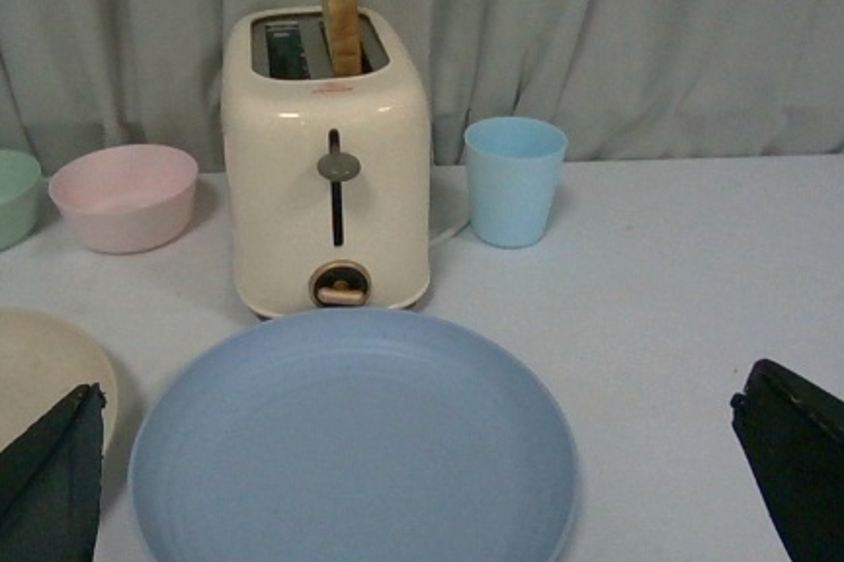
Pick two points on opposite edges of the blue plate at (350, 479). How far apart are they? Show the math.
Physical size ~ 22.0 cm
Edges: (131, 485), (577, 485)
Apparent size = 577 - 131 = 446 px
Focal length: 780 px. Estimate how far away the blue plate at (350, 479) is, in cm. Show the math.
Distance = focal length * physical size / apparent size = 780 * 22.0 / 446 = 38.5 cm
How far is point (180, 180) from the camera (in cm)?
66.1
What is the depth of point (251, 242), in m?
0.493
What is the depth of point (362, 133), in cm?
45.0
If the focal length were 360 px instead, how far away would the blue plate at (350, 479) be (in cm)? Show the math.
Distance = focal length * physical size / apparent size = 360 * 22.0 / 446 = 17.8 cm
